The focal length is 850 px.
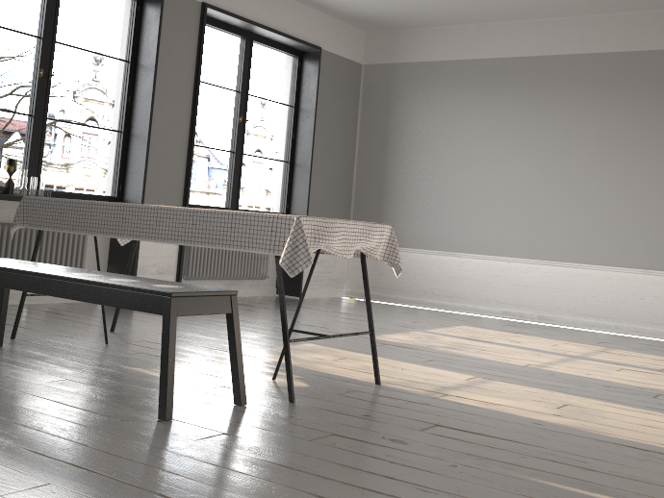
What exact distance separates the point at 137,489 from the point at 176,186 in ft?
16.5

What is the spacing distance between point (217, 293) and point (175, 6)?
14.1 feet

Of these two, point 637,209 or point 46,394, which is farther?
point 637,209

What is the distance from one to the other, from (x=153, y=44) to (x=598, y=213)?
4.35 m

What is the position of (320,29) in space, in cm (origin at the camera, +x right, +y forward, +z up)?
(-12, 878, 231)

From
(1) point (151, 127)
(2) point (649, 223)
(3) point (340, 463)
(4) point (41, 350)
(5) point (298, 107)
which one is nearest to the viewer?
(3) point (340, 463)

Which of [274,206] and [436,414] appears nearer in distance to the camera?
[436,414]

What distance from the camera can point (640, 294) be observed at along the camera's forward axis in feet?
25.7

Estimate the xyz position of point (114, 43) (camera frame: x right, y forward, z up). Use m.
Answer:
(-11.92, 45.68, 11.23)

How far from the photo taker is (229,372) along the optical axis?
4265mm

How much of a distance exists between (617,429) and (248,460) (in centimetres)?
173

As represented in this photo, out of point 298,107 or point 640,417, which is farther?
point 298,107

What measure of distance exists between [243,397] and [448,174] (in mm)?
5756

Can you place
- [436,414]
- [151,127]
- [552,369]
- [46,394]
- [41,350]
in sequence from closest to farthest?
[46,394], [436,414], [41,350], [552,369], [151,127]

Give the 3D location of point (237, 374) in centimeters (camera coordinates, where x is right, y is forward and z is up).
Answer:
(-38, 352, -50)

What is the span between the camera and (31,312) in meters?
5.92

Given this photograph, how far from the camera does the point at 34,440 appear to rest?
2779mm

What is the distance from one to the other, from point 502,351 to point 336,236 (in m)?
2.52

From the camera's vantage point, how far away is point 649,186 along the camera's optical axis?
7.78 m

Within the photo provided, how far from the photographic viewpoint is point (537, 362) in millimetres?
5508

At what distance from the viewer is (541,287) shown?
8.33 m

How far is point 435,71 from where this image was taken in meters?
9.01

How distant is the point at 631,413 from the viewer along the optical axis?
407cm
